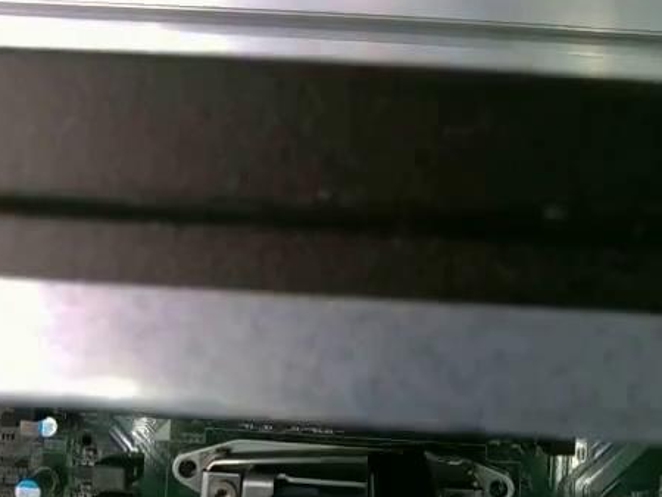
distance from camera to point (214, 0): 0.21 m
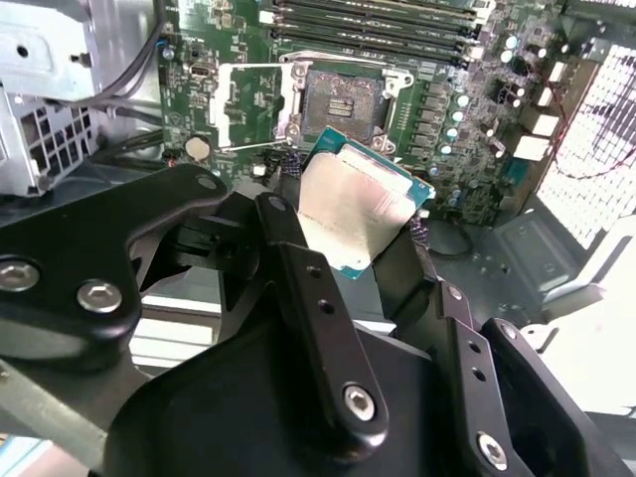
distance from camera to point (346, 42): 0.28 m
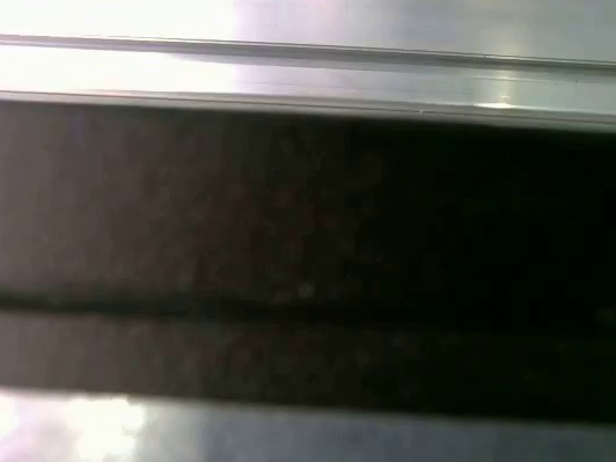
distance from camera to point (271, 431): 0.17 m
